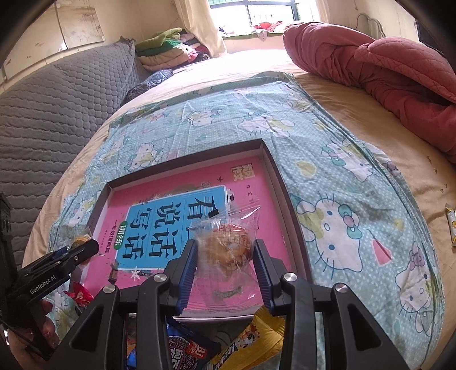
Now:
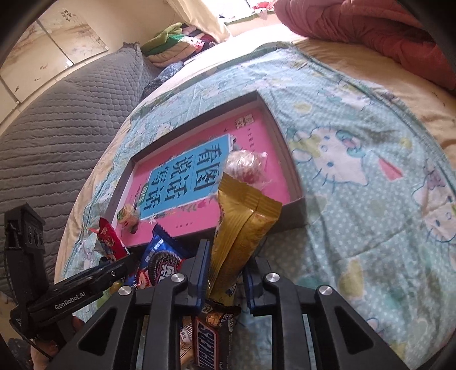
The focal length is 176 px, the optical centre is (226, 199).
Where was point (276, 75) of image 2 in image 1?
[276, 115]
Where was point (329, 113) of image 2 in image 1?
[333, 181]
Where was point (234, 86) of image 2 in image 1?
[230, 118]
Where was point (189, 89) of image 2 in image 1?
[177, 107]
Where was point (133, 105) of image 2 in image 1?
[114, 108]
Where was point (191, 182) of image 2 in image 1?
[181, 241]
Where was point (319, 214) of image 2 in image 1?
hidden
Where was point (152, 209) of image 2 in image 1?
[133, 261]
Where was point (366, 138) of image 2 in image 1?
[364, 214]
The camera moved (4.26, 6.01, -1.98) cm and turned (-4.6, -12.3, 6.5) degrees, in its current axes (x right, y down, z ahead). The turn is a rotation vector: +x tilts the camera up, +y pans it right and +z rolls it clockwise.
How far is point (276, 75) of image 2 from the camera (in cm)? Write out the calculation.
Same point in image 1: (276, 115)
Lens distortion: too large to triangulate
Depth ≈ 32.2 cm
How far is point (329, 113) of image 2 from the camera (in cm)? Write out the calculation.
Same point in image 1: (333, 181)
Lens distortion: too large to triangulate
Depth ≈ 19.2 cm
